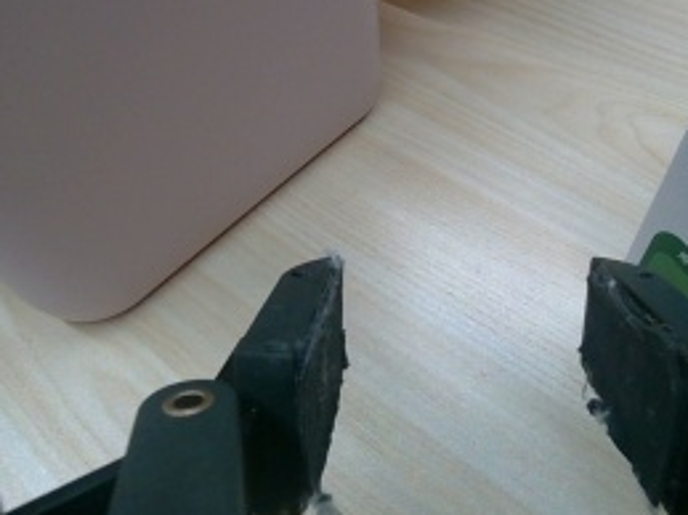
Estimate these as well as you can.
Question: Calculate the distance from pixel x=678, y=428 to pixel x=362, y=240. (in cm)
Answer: Approximately 13.5 cm.

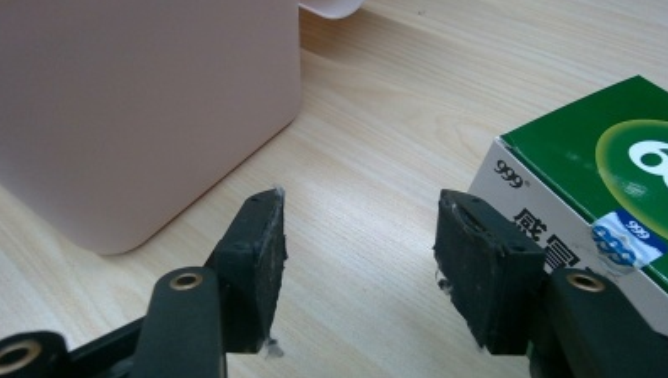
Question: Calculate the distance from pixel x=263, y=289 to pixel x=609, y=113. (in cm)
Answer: Approximately 13.3 cm.

